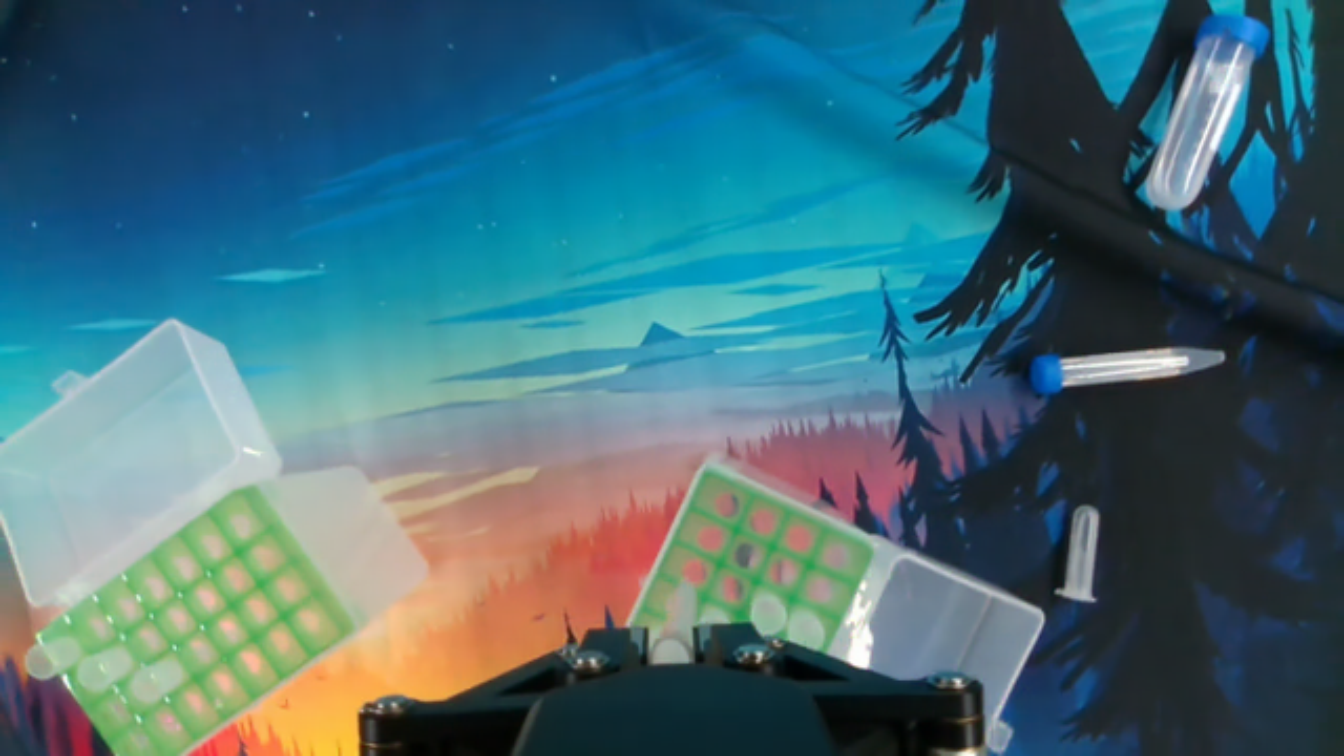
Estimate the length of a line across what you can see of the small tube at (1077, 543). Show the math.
Physical span ≈ 5.3 cm
Edges: (1075, 599), (1080, 507)
Apparent span = √((1080 − 1075)² + (599 − 507)²) = 92 px
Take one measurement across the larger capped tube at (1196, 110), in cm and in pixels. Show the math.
Physical span ≈ 3.2 cm
Edges: (1173, 100), (1229, 124)
Apparent span = √((1229 − 1173)² + (124 − 100)²) = 61 px
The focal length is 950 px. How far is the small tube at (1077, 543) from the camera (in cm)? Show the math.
Depth = focal length × physical span / apparent span = 950 × 5.3 / 92 = 54.7 cm
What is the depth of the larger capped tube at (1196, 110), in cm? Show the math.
Depth = focal length × physical span / apparent span = 950 × 3.2 / 61 = 49.8 cm
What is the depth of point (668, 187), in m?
0.553
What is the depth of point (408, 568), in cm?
56.2
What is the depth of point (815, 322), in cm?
55.2
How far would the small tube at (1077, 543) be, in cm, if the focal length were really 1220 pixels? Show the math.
Depth = focal length × physical span / apparent span = 1220 × 5.3 / 92 = 70.3 cm
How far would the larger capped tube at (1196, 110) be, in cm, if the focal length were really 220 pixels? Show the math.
Depth = focal length × physical span / apparent span = 220 × 3.2 / 61 = 11.5 cm
